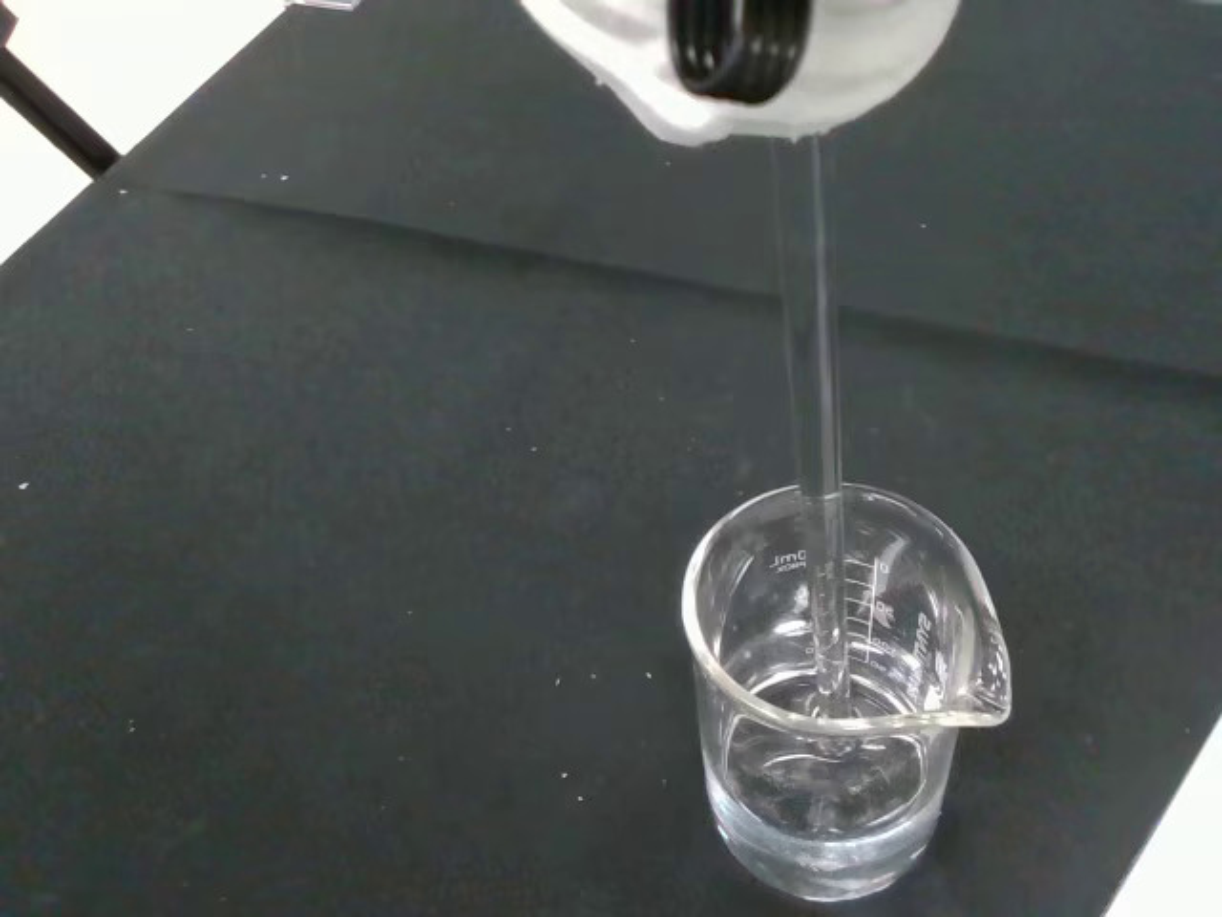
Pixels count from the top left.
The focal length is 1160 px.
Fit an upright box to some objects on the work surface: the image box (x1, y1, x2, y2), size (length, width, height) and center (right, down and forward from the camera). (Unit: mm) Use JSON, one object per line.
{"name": "clear glass beaker", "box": [682, 485, 1010, 902], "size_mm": [66, 66, 100], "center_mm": [55, 64, 299]}

